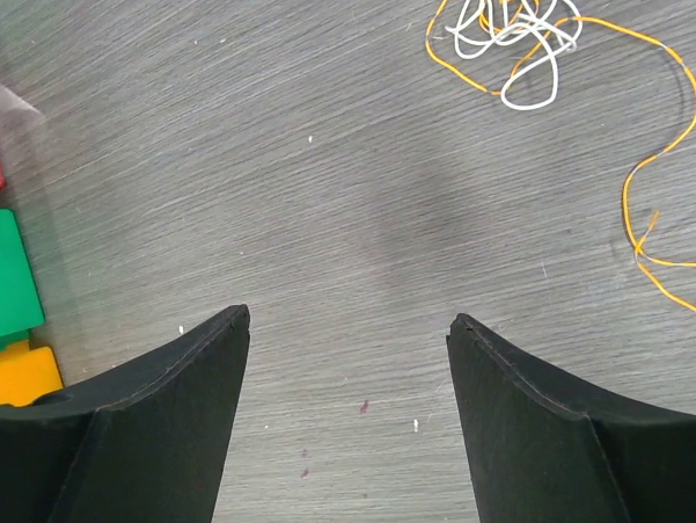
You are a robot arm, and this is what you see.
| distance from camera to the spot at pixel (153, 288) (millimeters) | 346 |
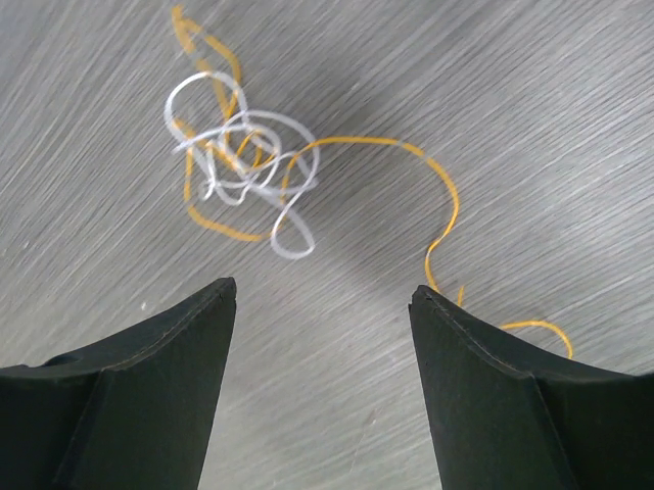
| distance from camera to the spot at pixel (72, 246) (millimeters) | 256 |
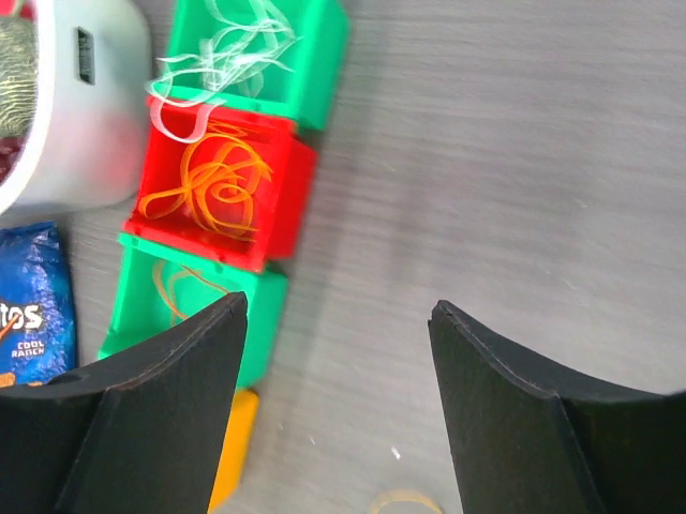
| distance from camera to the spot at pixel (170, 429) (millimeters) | 87 |
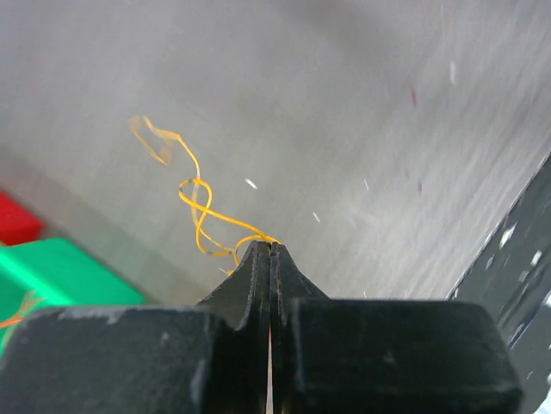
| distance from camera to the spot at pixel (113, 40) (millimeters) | 298 |
